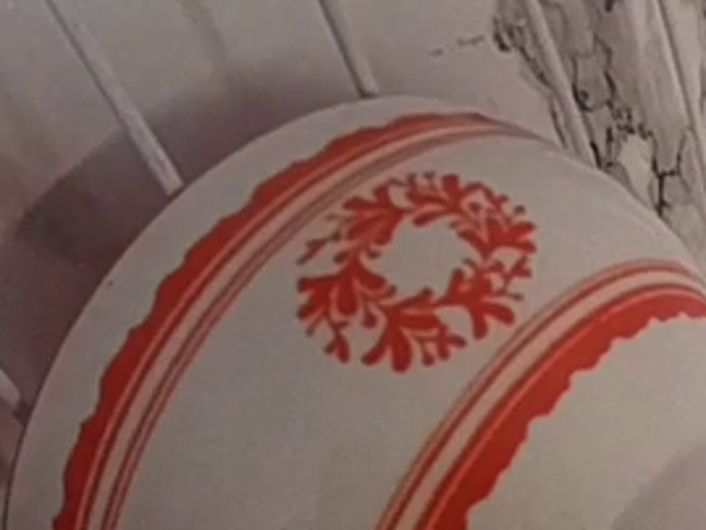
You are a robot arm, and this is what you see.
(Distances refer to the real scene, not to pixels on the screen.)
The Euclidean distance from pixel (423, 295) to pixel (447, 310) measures 0.1 inches.
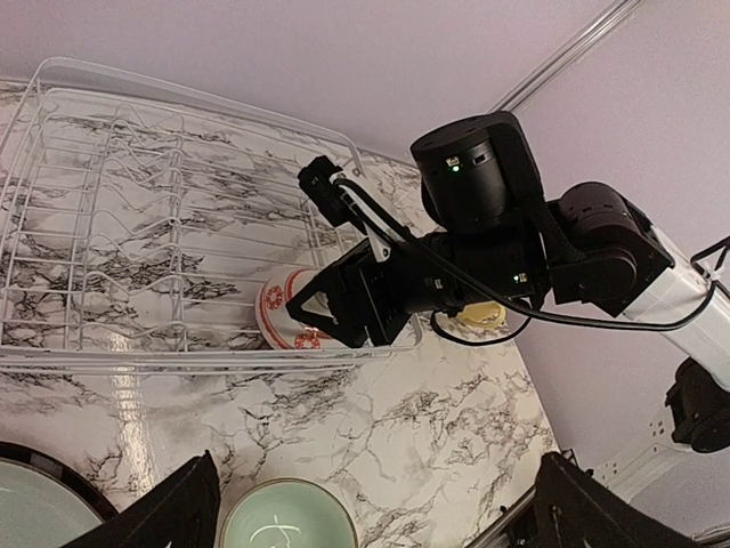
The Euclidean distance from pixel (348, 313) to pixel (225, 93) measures 18.4 inches.
